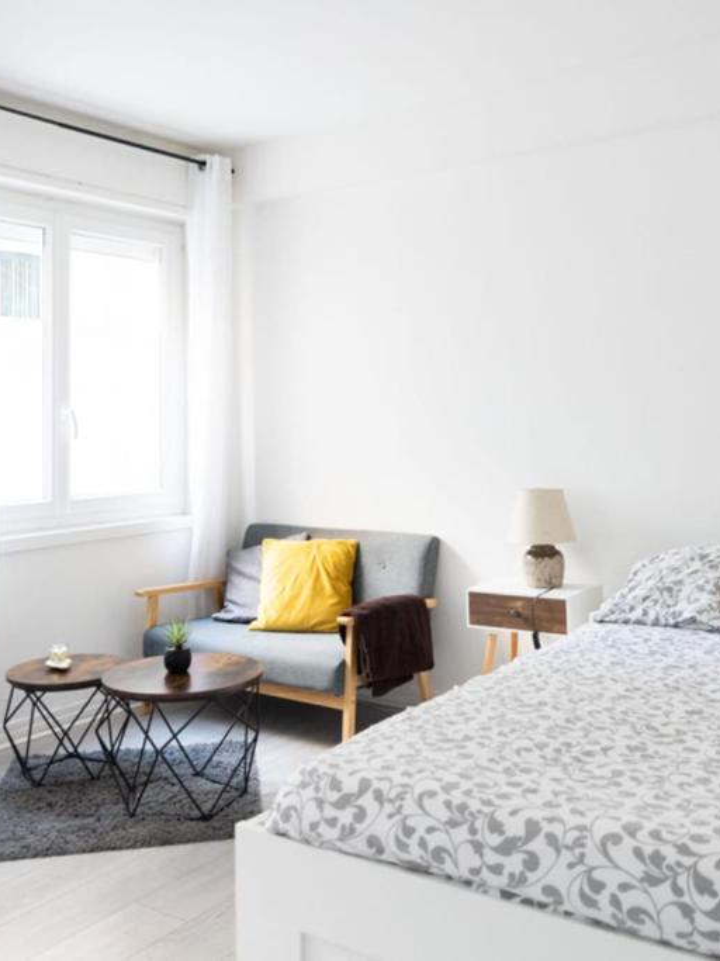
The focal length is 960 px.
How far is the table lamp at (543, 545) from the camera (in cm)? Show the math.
Edges: (545, 487), (545, 591)
Physical span ≈ 40.2 cm
Span in the image = 591 − 487 = 104 px
Distance = focal length × physical span ÷ span in the image = 960 × 40.2 ÷ 104 = 371.1 cm
